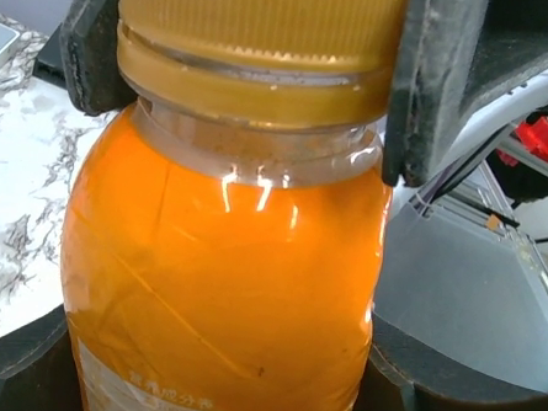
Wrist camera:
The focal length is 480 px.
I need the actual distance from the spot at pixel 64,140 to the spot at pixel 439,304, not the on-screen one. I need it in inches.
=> The spot at pixel 64,140 and the spot at pixel 439,304 sit about 19.6in from each other.
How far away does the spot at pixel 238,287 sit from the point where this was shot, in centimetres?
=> In this image, the depth of the spot at pixel 238,287 is roughly 6.6cm.
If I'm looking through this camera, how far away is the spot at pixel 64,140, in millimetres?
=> The estimated depth of the spot at pixel 64,140 from the camera is 490mm.
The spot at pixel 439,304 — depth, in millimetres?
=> The spot at pixel 439,304 is at a depth of 637mm.
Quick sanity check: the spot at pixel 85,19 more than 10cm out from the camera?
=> no
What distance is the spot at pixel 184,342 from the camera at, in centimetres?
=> Seen from the camera, the spot at pixel 184,342 lies at a depth of 6.9cm.
